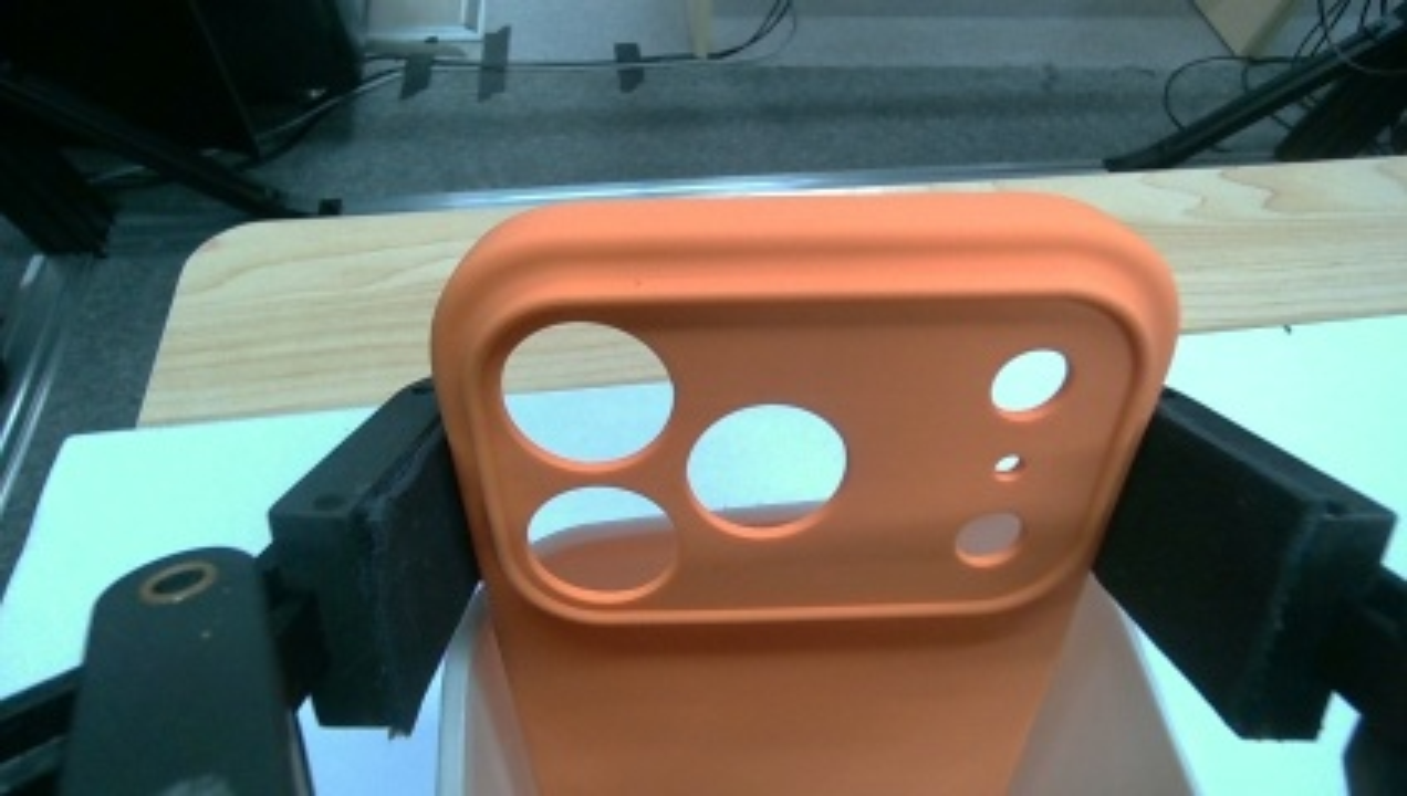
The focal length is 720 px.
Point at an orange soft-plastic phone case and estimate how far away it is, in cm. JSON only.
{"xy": [824, 661], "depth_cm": 8.3}
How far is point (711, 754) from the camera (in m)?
0.094
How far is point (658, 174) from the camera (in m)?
1.274
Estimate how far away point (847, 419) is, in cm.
6.6
